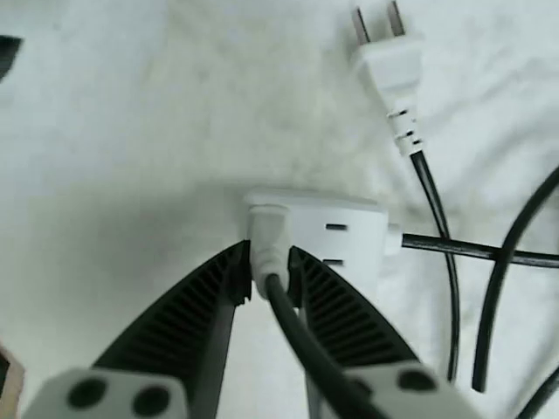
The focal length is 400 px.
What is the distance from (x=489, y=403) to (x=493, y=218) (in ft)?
0.258

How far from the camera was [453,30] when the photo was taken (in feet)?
0.490

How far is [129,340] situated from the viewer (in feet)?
0.293

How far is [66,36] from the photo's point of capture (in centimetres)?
14.8

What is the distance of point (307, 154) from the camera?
0.154 m

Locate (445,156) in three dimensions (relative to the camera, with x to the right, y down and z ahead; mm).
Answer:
(66, -18, 154)

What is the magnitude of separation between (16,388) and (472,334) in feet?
0.626

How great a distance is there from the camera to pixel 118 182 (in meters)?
0.154

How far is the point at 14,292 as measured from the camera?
0.160m

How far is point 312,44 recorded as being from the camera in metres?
0.150

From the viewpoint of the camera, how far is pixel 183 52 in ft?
0.492

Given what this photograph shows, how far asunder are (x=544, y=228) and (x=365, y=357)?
0.116m

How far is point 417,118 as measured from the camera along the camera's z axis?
0.153m

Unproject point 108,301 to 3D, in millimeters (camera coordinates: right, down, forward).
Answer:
(-67, 40, 161)

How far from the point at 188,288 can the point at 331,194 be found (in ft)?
0.225

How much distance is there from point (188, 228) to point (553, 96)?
0.149 metres

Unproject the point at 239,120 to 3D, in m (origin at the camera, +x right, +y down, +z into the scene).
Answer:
(-0.013, -0.032, 0.153)

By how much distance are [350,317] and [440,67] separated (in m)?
0.105
